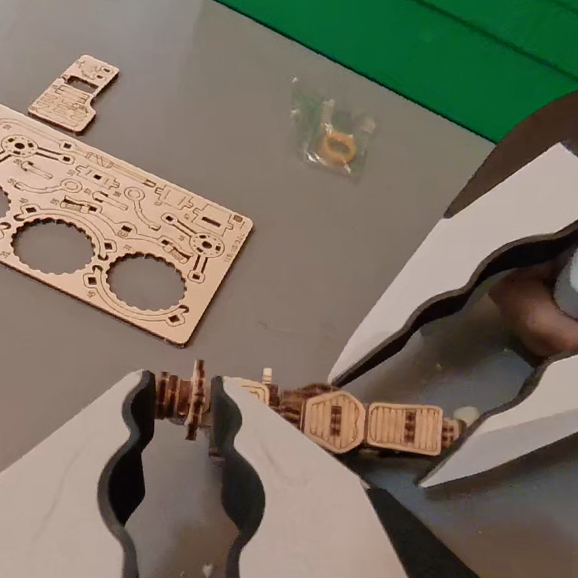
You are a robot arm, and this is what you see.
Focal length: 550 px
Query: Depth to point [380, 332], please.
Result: 18.5 cm
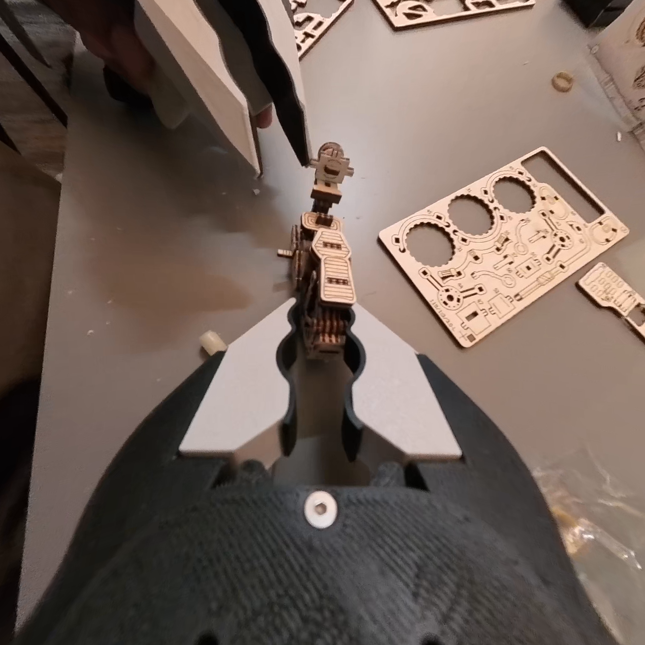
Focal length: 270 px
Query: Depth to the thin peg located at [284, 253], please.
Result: 15.7 cm
